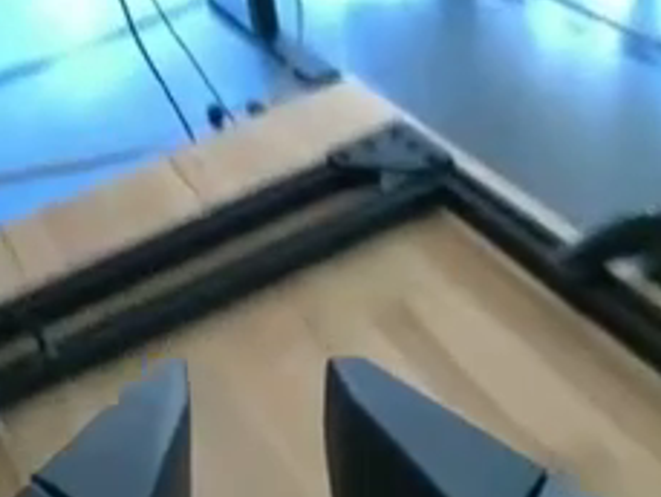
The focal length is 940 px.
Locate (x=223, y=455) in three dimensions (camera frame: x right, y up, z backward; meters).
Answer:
(-0.056, -0.106, -0.478)

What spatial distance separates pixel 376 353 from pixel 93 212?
0.811 feet

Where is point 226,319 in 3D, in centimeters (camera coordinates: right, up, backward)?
(-6.3, -4.2, -55.7)

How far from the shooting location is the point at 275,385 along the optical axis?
0.51m

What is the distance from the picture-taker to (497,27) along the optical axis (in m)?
2.53

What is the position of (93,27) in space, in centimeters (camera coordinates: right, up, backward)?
(-75.4, 70.3, -288.6)

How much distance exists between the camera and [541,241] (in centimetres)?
55.9

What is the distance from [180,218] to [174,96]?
74.14 inches

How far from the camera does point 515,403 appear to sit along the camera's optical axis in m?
0.49

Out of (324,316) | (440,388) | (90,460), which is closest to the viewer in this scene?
(90,460)

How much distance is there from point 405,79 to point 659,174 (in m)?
0.68

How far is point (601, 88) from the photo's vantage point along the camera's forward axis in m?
2.24

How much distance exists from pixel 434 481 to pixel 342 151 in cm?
56.6

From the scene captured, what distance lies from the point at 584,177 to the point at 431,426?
1.98 meters

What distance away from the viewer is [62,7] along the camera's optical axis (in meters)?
3.05

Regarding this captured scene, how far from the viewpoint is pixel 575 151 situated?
2066 millimetres

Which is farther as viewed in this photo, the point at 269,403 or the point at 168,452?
the point at 269,403

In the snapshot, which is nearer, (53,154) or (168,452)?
(168,452)

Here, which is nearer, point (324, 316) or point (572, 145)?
point (324, 316)

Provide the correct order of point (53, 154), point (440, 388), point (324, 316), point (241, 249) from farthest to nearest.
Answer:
point (53, 154)
point (241, 249)
point (324, 316)
point (440, 388)

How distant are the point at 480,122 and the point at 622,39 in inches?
18.88

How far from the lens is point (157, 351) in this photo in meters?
0.54

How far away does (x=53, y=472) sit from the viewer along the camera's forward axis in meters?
0.07
